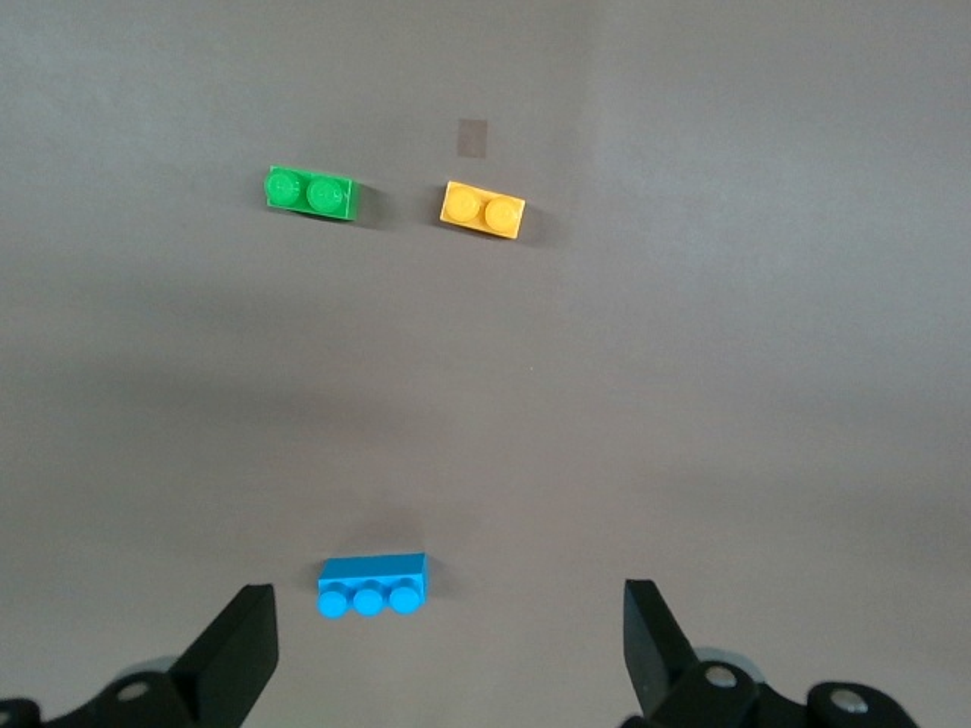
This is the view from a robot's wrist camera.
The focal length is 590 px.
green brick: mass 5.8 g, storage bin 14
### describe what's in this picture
Green, yellow and blue toy bricks lie spread out on a plain grey surface, with two black gripper fingers at the bottom edge.

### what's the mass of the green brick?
5.8 g

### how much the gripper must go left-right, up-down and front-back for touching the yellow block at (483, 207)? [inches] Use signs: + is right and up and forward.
0.2, 6.4, 12.1

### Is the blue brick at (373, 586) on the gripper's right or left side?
left

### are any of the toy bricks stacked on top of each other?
No, the bricks are all sitting apart on the surface.

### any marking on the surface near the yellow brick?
Yes, there's a small brownish-grey rectangular patch just above it.

